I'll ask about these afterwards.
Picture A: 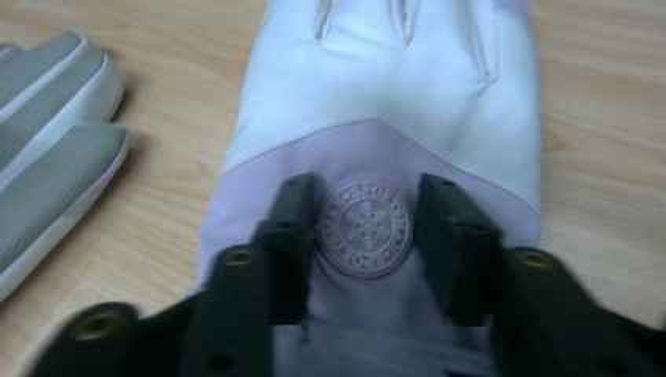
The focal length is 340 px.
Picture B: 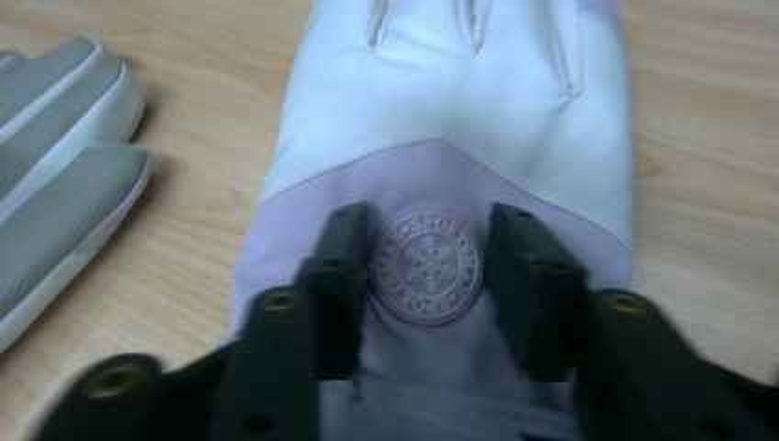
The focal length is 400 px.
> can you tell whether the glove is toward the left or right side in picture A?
left
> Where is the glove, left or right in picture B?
left
